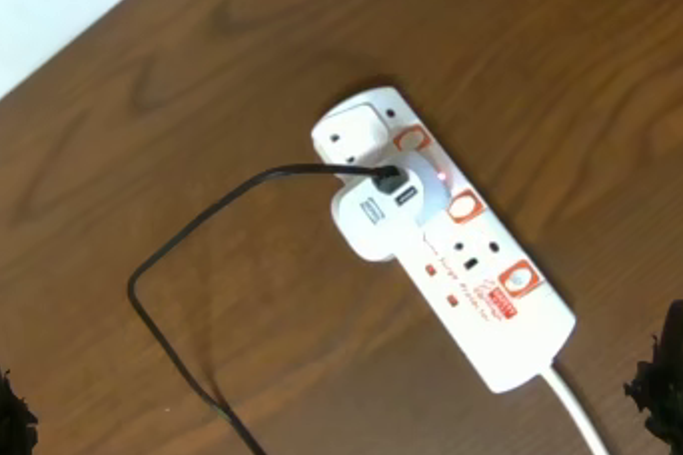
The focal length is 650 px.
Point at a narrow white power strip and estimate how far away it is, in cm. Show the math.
Pixel: (476, 268)
Endpoints: (450, 333), (537, 266)
Size in pixels = √((537 − 450)² + (333 − 266)²) = 110 px
Physical size ≈ 6.7 cm
Distance from the camera = focal length × physical size ÷ size in pixels = 650 × 6.7 ÷ 110 = 39.6 cm
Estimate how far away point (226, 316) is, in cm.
46.5
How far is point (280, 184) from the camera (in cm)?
47.5
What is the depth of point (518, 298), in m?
0.39
